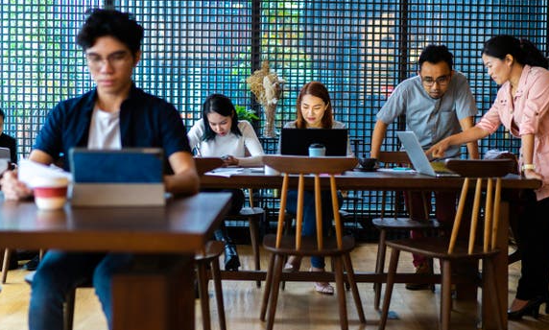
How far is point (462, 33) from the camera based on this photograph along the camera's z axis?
20.3ft

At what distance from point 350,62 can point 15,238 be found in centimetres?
495

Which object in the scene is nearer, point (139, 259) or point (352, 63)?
point (139, 259)

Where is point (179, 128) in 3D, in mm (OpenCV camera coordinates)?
(-308, -119, 2324)

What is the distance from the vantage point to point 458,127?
14.8ft

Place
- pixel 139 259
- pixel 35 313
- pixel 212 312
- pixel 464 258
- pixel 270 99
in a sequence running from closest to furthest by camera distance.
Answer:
1. pixel 139 259
2. pixel 35 313
3. pixel 464 258
4. pixel 212 312
5. pixel 270 99

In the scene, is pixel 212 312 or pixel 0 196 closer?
pixel 0 196

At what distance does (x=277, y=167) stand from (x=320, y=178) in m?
0.29

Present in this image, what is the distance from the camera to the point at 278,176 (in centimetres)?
336

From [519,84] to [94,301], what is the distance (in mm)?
2567

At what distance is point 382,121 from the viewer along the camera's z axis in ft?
15.2

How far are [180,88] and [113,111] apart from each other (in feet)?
12.6

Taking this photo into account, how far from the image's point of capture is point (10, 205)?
1.89 meters

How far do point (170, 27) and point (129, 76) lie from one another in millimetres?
3951

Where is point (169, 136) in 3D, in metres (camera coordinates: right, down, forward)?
(-0.34, -0.09, 2.30)

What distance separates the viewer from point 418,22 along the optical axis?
20.3 ft

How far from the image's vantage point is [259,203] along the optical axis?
6170mm

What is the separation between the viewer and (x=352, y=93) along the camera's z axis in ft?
20.4

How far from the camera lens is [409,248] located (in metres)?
3.22

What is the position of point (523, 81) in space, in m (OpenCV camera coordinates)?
(1.29, -0.43, 3.68)

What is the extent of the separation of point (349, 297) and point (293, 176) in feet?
3.58

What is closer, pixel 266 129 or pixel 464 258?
pixel 464 258

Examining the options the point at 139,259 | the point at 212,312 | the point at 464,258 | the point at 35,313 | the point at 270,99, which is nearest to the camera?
the point at 139,259
